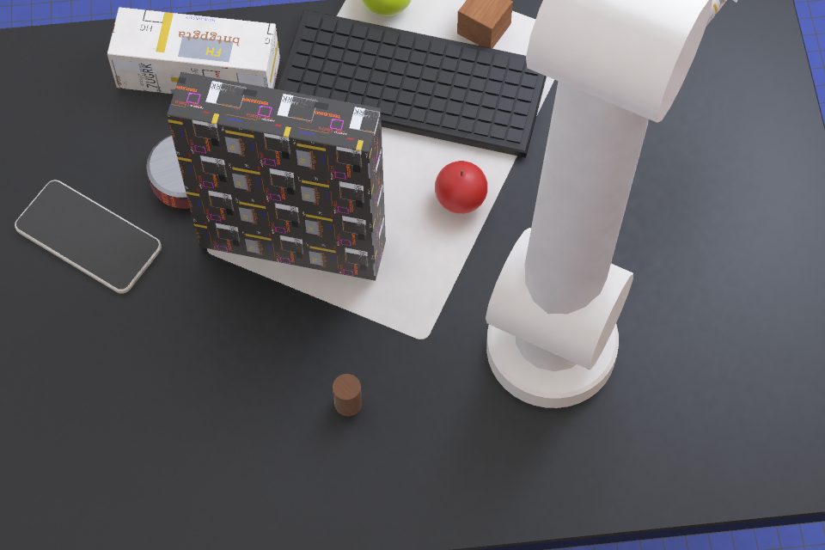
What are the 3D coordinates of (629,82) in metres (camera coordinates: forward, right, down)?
(1.350, 0.171, -0.152)

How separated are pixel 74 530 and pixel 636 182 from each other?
2.400 ft

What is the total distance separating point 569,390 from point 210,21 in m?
0.595

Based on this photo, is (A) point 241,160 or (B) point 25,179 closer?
(A) point 241,160

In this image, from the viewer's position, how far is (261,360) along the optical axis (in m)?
1.858

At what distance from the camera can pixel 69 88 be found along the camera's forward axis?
201.4 centimetres

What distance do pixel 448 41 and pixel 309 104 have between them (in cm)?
39.4

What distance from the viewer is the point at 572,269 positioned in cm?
162.4

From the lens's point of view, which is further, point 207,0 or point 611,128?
point 207,0

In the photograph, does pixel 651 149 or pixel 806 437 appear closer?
pixel 806 437

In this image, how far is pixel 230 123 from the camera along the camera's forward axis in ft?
5.455

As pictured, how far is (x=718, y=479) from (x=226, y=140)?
621 mm

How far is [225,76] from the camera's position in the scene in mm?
1959

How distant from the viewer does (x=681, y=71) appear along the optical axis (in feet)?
4.548

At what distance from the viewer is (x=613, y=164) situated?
148.0 centimetres

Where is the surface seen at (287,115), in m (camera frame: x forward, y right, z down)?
(1.666, -0.121, -0.155)

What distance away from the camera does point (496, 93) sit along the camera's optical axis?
1987 mm
